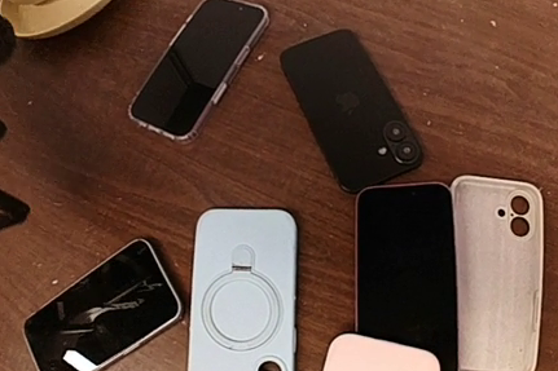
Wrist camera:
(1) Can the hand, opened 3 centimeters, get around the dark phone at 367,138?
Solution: No.
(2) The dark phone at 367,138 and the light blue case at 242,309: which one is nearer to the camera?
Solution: The light blue case.
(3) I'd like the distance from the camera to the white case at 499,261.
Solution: 12.2 inches.
